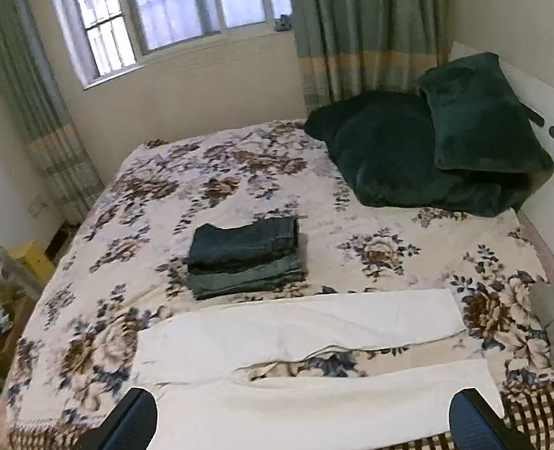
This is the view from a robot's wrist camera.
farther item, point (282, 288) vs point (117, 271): point (117, 271)
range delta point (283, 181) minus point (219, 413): 70 centimeters
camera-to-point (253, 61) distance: 185 centimeters
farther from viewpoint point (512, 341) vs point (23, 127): point (23, 127)
